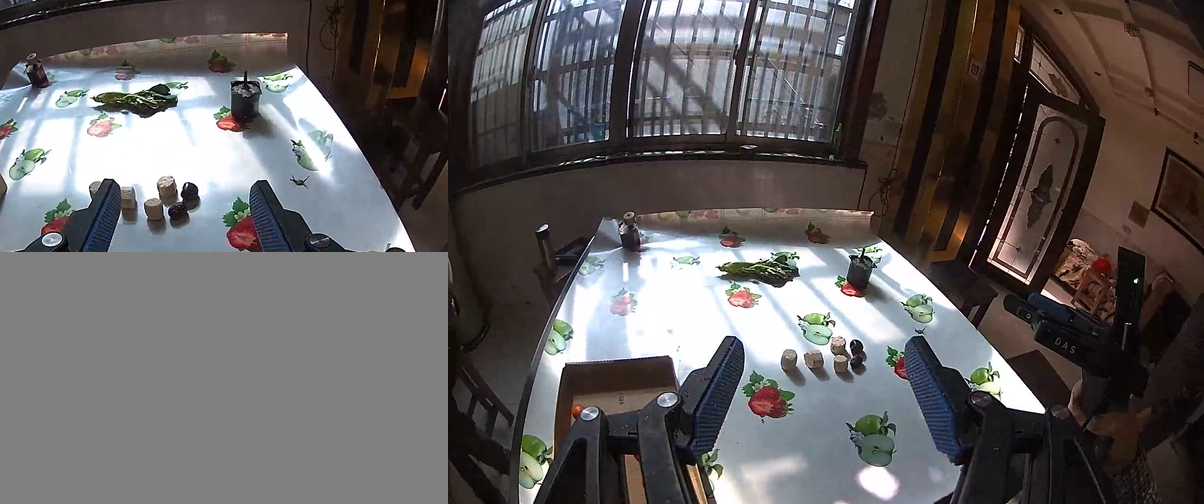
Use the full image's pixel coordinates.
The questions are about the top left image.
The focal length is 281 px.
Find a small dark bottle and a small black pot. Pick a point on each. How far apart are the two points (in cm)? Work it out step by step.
Small dark bottle: at (38, 73), depth ≈ 77.0 cm
Small black pot: at (245, 98), depth ≈ 52.2 cm
Difference in the image plane ≈ 57.0 cm
Depth difference = 77.0 − 52.2 = 24.8 cm
Distance = √(difference in the image plane² + depth difference²) = √(57.0² + 24.8²) = 62.2 cm
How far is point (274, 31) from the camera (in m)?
1.391
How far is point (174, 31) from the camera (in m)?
1.397
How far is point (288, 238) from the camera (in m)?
0.077
